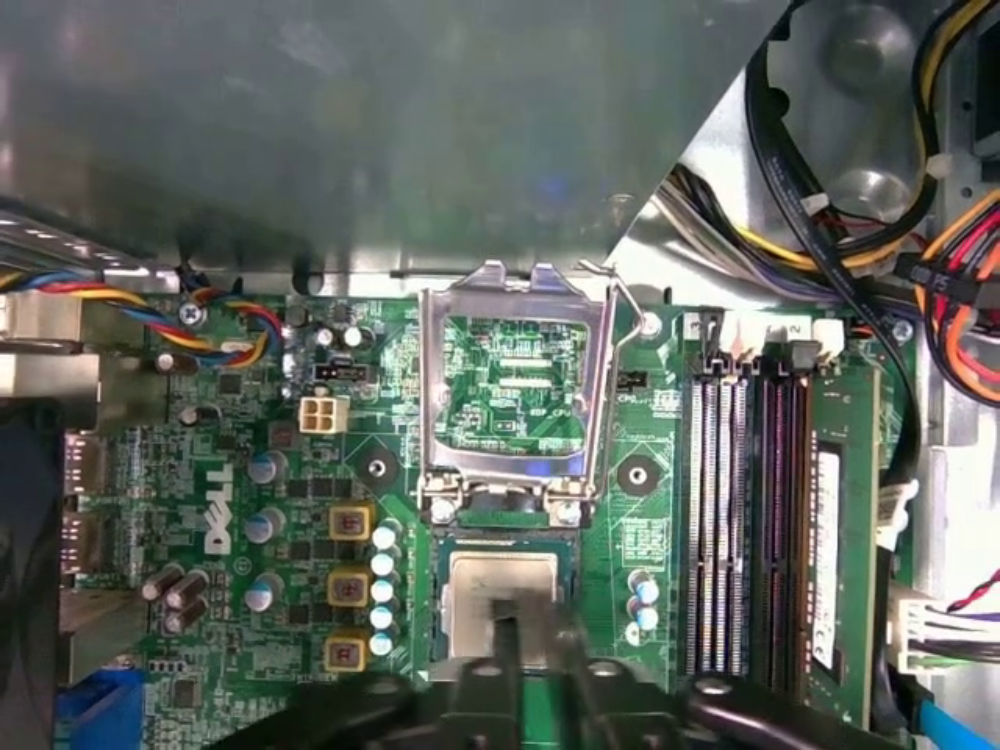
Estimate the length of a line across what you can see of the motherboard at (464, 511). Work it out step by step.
Actual size ≈ 21.2 cm
Edges: (75, 525), (876, 498)
Apparent size = √((876 - 75)² + (525 - 498)²) = 801 px
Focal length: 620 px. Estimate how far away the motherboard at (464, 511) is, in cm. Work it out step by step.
Depth = focal length · actual size / apparent size = 620 · 21.2 / 801 = 16.4 cm
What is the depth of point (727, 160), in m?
0.19
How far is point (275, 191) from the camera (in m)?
0.11
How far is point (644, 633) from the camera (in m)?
0.18
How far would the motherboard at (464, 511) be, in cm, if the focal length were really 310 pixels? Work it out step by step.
Depth = focal length · actual size / apparent size = 310 · 21.2 / 801 = 8.2 cm
